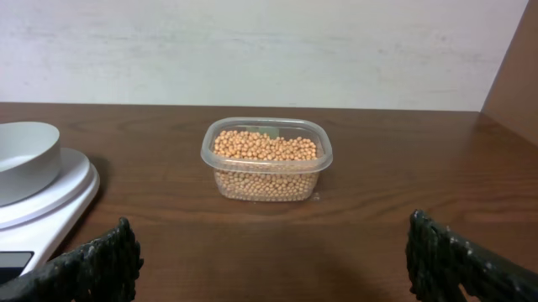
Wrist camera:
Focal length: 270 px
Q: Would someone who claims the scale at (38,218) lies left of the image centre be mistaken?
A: no
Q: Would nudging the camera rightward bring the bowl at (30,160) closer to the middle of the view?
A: no
